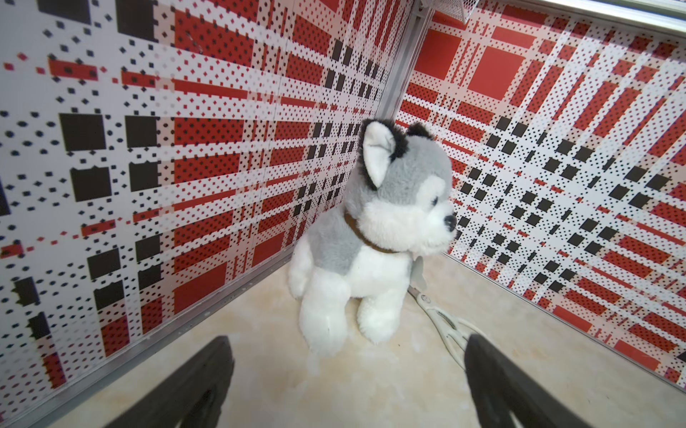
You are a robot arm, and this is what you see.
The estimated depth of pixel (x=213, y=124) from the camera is 21.9 centimetres.
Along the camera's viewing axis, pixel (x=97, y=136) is 15.6 centimetres out.
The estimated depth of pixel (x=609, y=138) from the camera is 40.9 centimetres.
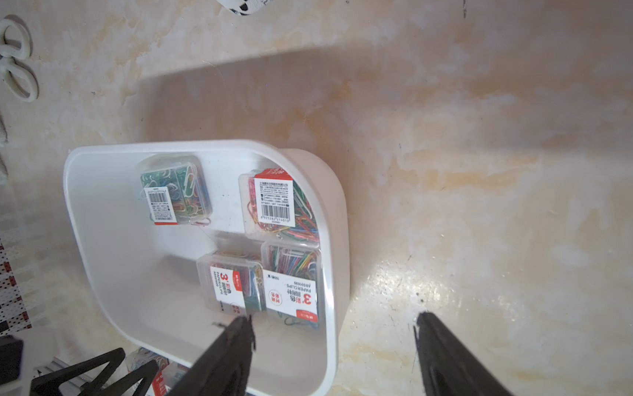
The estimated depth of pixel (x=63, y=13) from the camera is 28.0 centimetres.
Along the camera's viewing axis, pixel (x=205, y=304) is 25.1 centimetres out.
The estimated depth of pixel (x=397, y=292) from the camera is 18.7 centimetres.
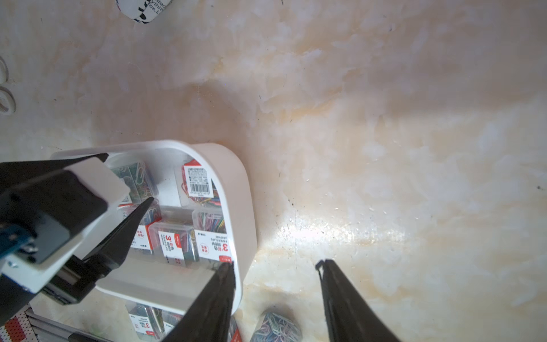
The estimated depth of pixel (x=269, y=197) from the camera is 21.1 centimetres.
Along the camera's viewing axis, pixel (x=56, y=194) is 10.7 centimetres out.
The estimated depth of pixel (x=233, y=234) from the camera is 16.2 centimetres.
